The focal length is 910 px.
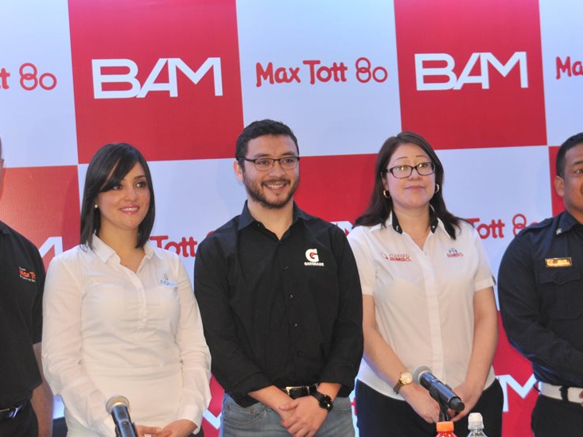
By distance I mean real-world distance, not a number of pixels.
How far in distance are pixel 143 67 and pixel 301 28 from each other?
2.27 ft

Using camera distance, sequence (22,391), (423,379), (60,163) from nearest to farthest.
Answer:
(423,379)
(22,391)
(60,163)

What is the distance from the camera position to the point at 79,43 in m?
3.76

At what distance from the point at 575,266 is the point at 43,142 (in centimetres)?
213

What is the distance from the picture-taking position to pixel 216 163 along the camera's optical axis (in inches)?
151

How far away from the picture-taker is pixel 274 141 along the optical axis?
3114 millimetres

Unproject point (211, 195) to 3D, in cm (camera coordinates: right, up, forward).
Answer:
(-33, 10, 383)

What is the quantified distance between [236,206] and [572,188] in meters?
1.40

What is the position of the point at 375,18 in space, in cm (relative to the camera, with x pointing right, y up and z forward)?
(37, 88, 396)

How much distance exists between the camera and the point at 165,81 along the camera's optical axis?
12.5 feet

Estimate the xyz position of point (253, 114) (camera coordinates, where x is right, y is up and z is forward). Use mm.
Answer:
(-160, 442, 3863)

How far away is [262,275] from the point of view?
3.01 m

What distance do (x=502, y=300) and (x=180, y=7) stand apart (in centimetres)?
179

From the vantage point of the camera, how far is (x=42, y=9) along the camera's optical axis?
12.3 feet

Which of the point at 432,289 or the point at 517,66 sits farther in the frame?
the point at 517,66

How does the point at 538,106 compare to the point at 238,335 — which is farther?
the point at 538,106

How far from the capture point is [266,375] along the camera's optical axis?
2949mm

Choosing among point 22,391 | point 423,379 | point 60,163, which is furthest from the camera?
point 60,163

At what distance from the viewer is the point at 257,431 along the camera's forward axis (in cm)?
293

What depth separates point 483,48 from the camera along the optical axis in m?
4.02

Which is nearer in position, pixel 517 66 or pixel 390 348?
pixel 390 348

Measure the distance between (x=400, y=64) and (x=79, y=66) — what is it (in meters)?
1.35

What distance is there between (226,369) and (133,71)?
1.46m
